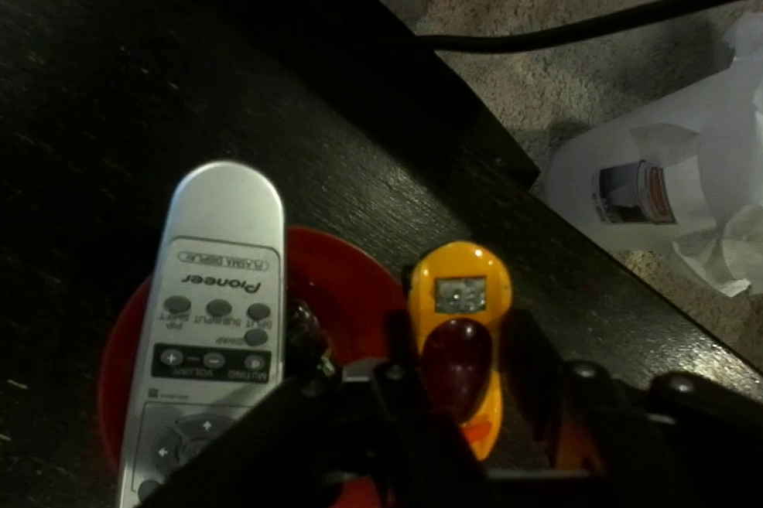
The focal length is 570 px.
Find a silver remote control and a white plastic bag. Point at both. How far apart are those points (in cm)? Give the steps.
Silver remote control: at (210, 356), depth ~ 17.1 cm
White plastic bag: at (702, 178), depth ~ 50.0 cm
Difference in the image plane ~ 36.6 cm
Depth difference = 50.0 - 17.1 = 32.9 cm
Straight-line distance = sqrt(difference in the image plane**2 + depth difference**2) = sqrt(36.6**2 + 32.9**2) = 49.2 cm
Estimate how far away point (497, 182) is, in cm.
28.6
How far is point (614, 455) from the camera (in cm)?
9.1
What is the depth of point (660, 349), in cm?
31.8
